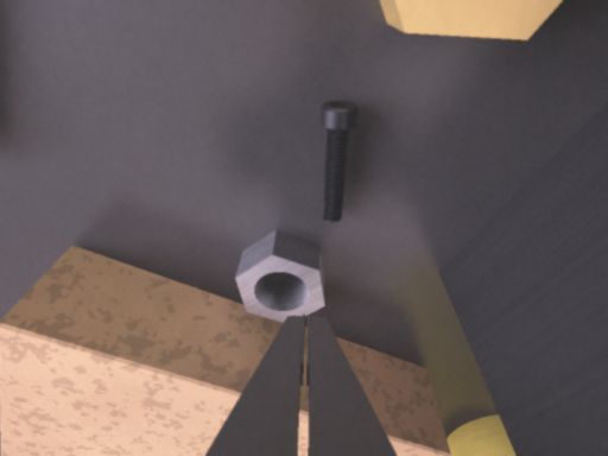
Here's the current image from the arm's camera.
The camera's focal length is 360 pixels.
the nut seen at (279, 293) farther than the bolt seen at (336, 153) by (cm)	3.0
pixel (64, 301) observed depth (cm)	10.4
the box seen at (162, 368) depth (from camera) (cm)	10.2
